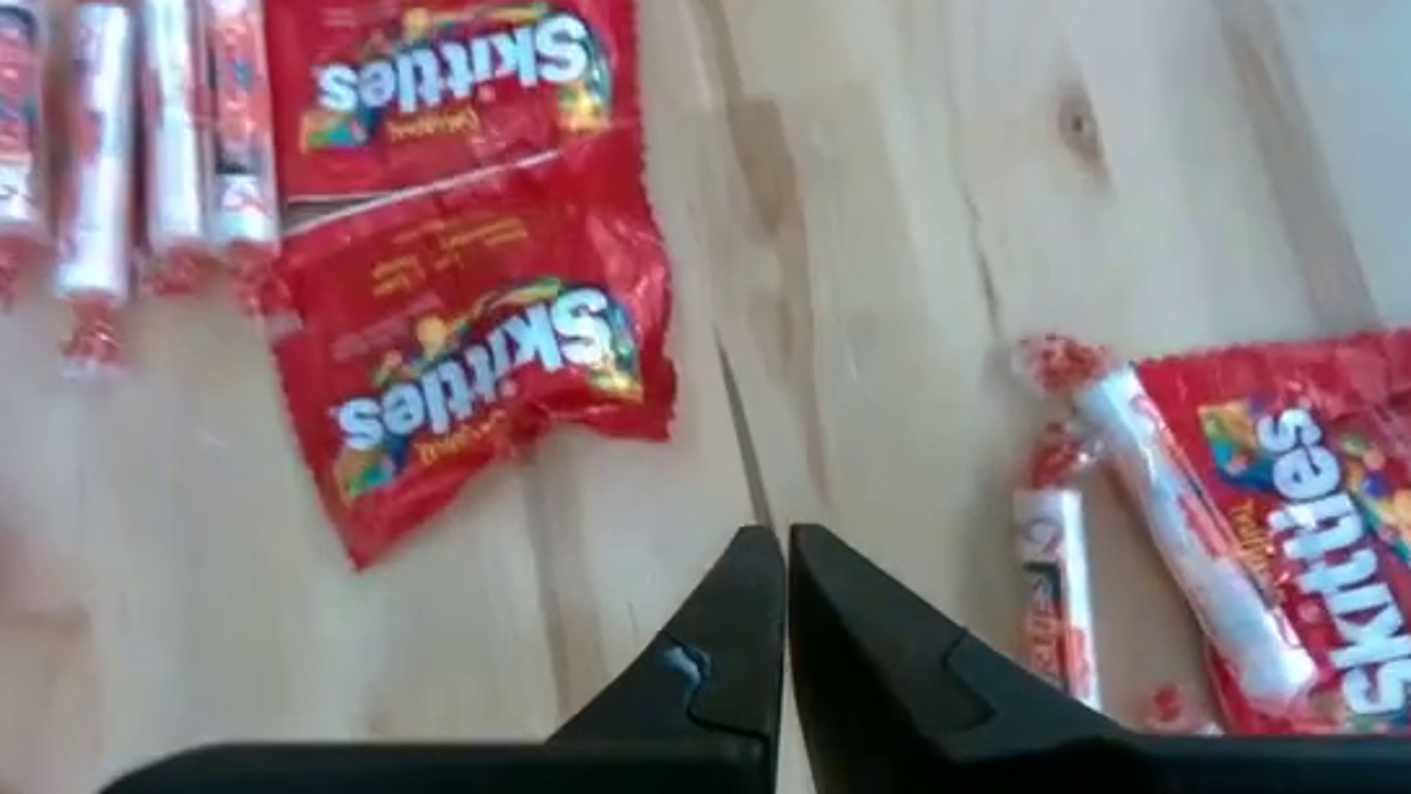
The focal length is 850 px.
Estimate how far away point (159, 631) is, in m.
0.163
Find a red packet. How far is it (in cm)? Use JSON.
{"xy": [455, 71], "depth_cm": 17.3}
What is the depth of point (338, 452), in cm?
16.0
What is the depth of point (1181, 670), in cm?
15.8
